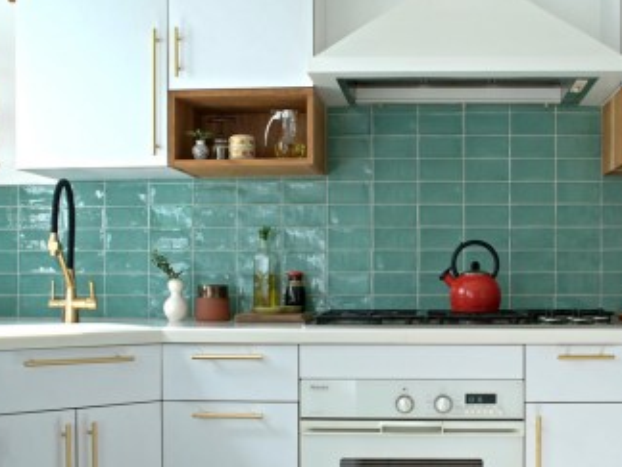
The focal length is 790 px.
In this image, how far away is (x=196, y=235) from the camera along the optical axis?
3.03 metres

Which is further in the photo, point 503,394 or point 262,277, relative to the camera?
point 262,277

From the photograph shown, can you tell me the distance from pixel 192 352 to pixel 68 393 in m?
0.35

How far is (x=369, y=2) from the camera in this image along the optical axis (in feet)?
9.58

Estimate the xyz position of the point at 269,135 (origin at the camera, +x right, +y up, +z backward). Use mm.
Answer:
(-142, 351, -2943)

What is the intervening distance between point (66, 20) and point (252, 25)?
0.61 m

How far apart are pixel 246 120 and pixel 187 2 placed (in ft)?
1.55

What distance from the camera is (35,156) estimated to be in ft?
8.98

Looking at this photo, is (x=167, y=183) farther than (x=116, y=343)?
Yes

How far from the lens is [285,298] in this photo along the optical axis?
9.38 ft

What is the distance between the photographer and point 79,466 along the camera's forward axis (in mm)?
2242

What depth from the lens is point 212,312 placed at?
279 centimetres

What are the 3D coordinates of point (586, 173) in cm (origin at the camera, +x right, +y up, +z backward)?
(101, 22, -282)

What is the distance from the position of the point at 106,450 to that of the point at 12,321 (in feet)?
2.78

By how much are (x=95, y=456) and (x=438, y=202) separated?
1.45 metres

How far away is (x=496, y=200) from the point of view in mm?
2857

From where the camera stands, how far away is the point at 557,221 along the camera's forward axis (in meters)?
2.82

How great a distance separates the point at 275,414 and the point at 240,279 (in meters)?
0.79

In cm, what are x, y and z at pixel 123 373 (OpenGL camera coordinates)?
(-53, -40, -232)

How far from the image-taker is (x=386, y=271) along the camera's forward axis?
9.51 feet
